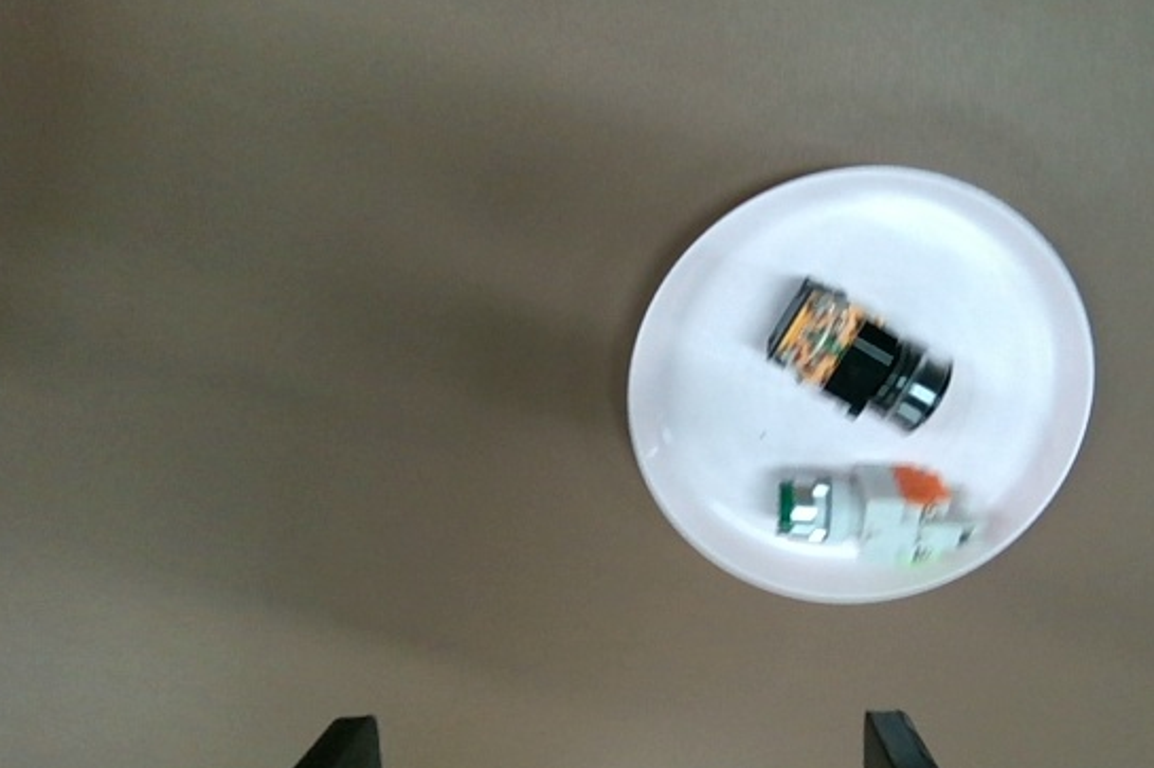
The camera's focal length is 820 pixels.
In terms of width, is the pink plate seen at (1013, 278) larger than 100 millimetres? True or false? Answer: true
Considering only the vertical axis of the image, is the orange switch down or up from the green cap seen at (877, 513)? Answer: up
With the green cap seen at (877, 513) as the fixed target, is the pink plate seen at (1013, 278) moved down or up in the image? Answer: down
In which direction, left or right, would the green cap seen at (877, 513) need to slide to be horizontally centred in this wrist-camera image? Answer: left
